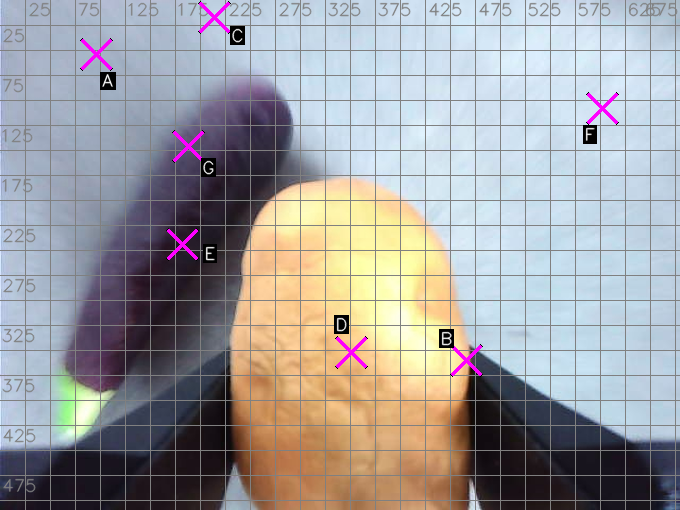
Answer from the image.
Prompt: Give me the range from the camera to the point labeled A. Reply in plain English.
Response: Somewhere near 10.1 inches.

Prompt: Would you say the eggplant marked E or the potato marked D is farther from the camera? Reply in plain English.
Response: I think the eggplant.

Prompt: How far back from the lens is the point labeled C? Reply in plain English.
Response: 10.1 inches, roughly.

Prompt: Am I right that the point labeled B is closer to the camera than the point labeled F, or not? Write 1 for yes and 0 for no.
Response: 1

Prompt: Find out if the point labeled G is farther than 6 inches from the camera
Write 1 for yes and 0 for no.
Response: 1

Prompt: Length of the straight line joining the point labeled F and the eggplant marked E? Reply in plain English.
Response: ~8.0 inches

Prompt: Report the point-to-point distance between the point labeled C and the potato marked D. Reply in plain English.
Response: Around 9.2 inches.

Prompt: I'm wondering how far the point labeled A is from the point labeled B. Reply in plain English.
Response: Looks like 10.1 inches.

